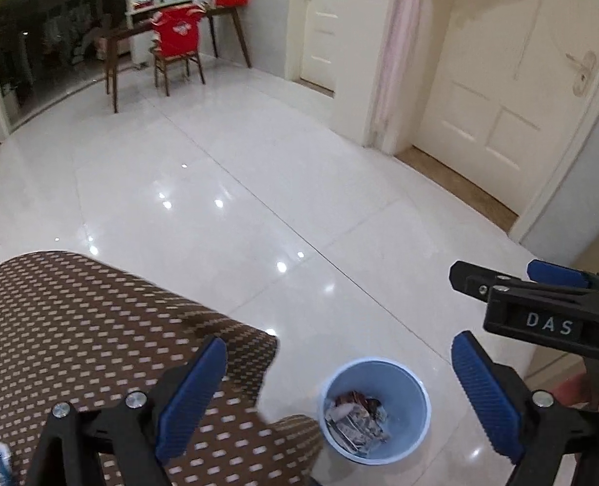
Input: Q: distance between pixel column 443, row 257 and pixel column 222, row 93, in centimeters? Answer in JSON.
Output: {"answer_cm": 208.5}
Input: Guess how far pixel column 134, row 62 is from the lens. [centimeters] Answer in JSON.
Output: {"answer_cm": 301.3}
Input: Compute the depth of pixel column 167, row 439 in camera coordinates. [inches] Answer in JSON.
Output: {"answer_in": 2.4}
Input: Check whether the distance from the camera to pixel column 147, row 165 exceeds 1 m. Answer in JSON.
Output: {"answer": true}
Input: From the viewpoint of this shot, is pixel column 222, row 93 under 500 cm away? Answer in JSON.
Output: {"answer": true}
